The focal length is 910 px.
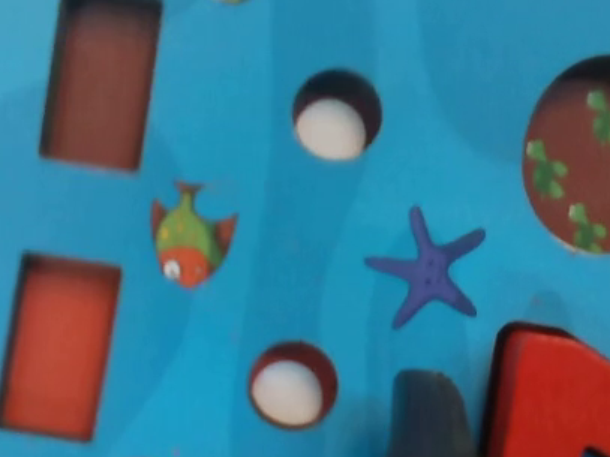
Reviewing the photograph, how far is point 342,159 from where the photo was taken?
0.446ft

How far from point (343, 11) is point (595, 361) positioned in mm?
62

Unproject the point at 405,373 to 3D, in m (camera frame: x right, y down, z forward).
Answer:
(0.013, 0.019, 0.118)

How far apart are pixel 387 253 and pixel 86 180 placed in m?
0.05

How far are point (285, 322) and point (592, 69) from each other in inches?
2.35

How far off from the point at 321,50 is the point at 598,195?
0.154 ft

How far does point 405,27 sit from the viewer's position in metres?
0.14

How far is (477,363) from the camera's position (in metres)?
0.13

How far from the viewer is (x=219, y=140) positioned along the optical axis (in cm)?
13.6

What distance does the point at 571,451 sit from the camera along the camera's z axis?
0.12 metres

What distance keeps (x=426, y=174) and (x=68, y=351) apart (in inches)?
2.35

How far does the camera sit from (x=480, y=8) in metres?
0.14

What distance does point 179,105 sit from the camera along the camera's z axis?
0.14 meters

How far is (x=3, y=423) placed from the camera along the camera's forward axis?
0.14 meters

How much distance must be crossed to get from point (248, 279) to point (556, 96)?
5.4 centimetres

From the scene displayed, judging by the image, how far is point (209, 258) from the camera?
0.14m

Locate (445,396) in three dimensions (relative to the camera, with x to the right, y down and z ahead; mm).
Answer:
(16, 20, 105)

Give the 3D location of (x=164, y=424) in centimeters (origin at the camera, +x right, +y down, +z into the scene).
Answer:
(-2.1, 2.9, 13.4)
